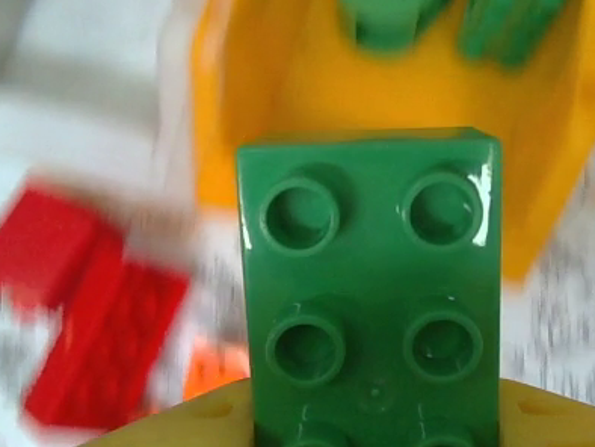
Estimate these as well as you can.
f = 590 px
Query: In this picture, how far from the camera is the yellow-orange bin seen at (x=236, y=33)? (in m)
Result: It's 0.18 m away.
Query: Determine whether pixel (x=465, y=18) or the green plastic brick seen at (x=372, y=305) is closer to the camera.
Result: It looks like the green plastic brick seen at (x=372, y=305) is nearer.
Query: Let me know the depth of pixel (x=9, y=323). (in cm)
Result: I'd estimate 25 cm.
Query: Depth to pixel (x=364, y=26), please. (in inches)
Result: Looks like 9 in.
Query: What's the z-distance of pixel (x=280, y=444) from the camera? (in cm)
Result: It's 8 cm away.
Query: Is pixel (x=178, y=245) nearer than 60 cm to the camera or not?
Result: Yes
